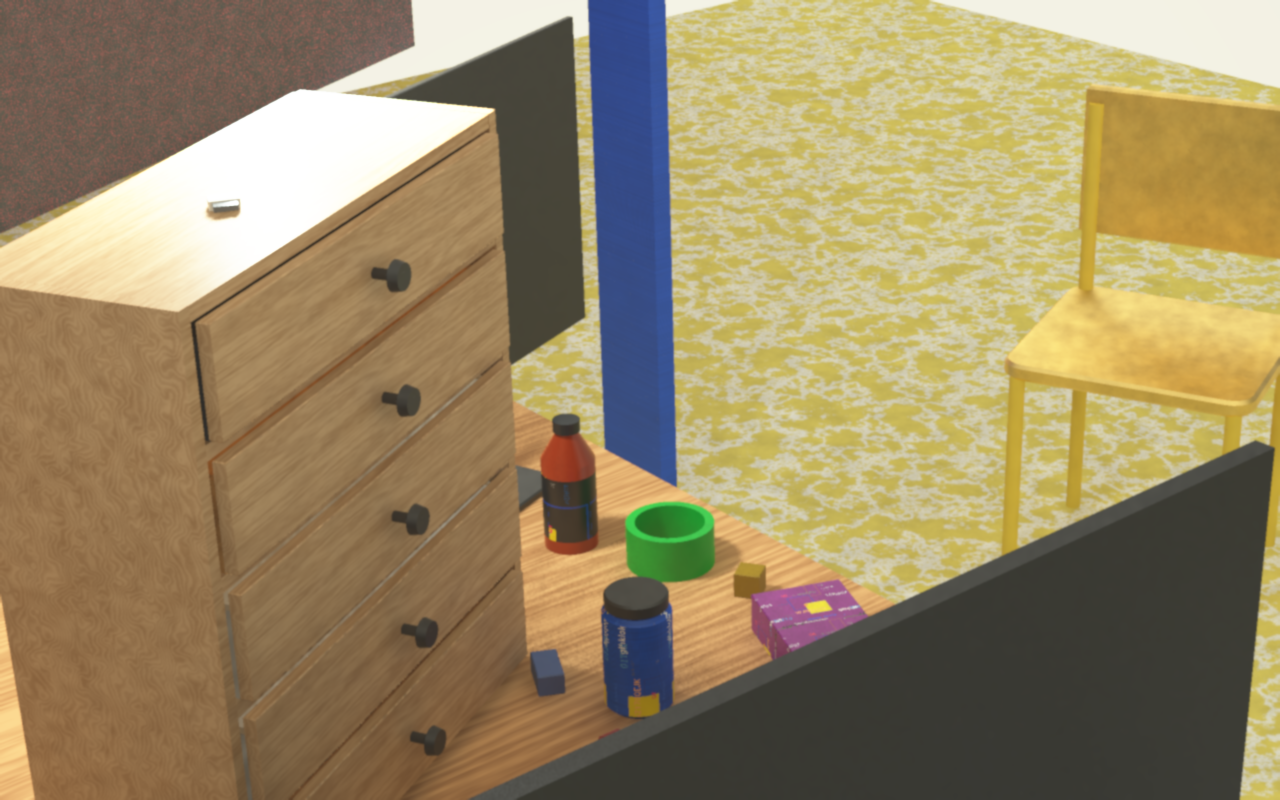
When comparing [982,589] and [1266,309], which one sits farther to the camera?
[1266,309]

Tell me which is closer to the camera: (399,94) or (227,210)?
(227,210)

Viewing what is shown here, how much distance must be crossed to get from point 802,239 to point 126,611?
419.4 cm

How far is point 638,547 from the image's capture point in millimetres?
2360

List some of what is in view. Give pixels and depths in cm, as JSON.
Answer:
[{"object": "jar", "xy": [637, 647], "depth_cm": 208.2}]

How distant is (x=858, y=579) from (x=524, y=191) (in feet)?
5.80

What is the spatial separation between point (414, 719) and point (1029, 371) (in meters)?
2.09

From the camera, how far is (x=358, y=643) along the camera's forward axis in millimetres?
1872

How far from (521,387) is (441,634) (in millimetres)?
2966

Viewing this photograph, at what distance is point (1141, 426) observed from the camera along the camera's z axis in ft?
15.42

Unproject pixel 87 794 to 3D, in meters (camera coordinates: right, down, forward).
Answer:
(-0.450, 0.321, 1.811)

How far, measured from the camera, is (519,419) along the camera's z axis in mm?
2748

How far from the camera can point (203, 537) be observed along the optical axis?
64.97 inches

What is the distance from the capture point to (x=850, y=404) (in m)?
4.84

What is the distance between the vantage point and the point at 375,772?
193.4 cm

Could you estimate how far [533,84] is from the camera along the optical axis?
2.52 meters

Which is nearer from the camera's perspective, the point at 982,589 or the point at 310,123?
the point at 982,589

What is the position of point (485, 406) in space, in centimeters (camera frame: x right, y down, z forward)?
(-14.2, 0.6, 203.8)
